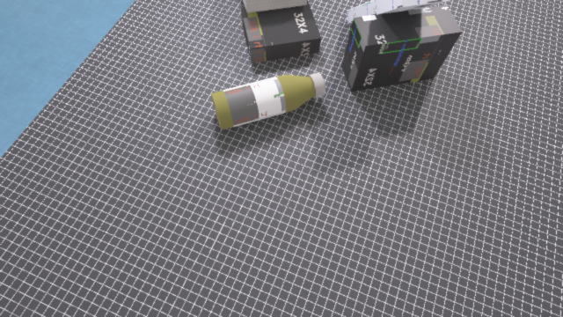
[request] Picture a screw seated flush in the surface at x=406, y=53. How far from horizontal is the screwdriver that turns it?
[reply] ~0°
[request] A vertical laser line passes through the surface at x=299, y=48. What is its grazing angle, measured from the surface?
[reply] ~0°
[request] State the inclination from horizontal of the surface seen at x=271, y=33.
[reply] ~0°
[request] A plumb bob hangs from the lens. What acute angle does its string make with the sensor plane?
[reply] ~63°
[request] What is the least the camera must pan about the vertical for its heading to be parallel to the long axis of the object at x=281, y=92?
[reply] ~67°
